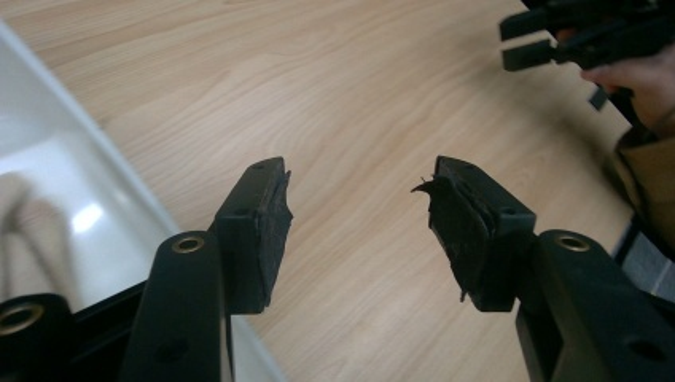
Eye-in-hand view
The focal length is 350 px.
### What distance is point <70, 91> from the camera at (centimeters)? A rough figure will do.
24 cm

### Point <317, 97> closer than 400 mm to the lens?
yes

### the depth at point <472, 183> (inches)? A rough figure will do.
4 in

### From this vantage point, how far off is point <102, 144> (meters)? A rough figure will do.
0.23 m

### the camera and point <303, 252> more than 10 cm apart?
yes

